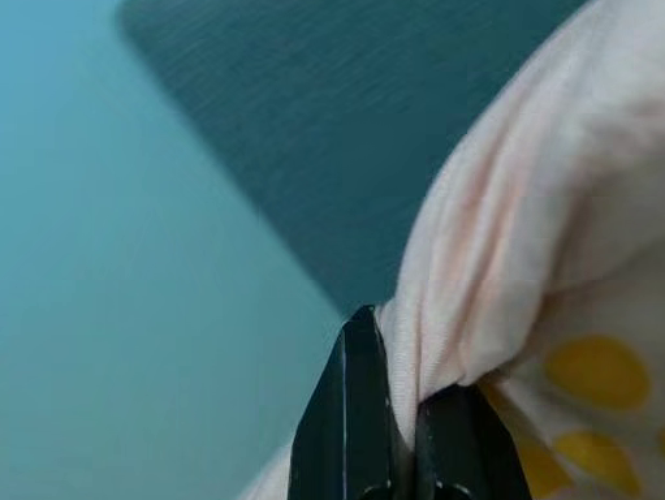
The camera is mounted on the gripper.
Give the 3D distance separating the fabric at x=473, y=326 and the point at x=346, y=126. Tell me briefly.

About 23.7 centimetres, straight-line.

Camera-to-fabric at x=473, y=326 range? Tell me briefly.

Depth: 7.5 centimetres.

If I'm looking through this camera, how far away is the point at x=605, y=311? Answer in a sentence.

That's 7.6 centimetres.

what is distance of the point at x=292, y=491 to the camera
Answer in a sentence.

Its depth is about 6.6 centimetres.

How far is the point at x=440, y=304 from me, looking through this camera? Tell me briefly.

Somewhere near 7.4 centimetres.

